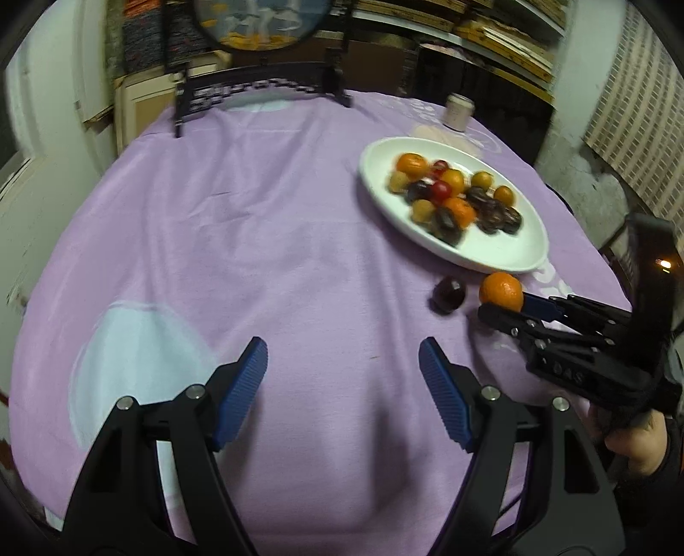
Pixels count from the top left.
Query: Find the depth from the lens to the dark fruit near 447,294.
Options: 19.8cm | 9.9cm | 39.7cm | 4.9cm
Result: 19.8cm
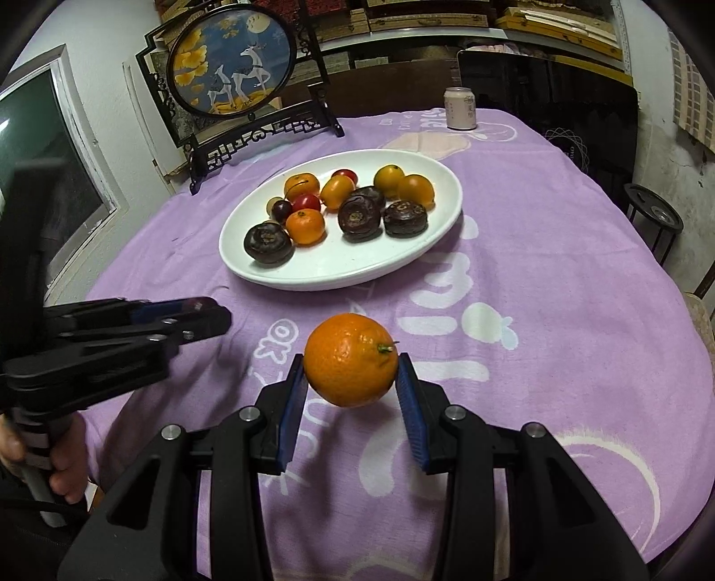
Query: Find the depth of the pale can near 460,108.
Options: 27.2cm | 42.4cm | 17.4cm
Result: 42.4cm
